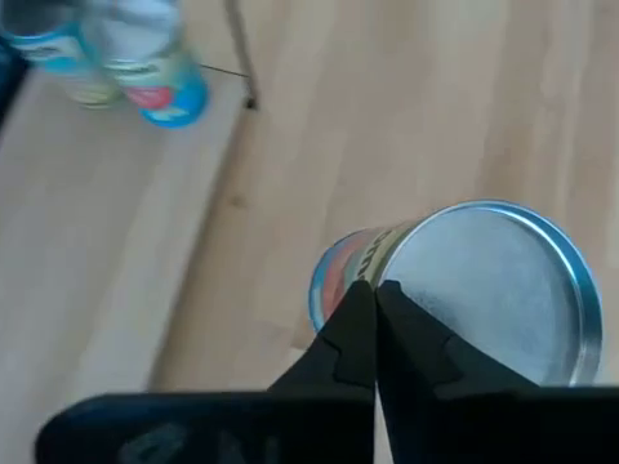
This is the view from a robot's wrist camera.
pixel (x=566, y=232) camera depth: 0.40 m
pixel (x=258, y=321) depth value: 0.39 m
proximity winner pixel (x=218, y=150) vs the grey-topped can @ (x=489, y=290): The grey-topped can @ (x=489, y=290)
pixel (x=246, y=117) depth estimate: 0.44 m
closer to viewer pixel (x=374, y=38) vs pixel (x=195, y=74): Pixel (x=195, y=74)
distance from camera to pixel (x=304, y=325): 0.39 m
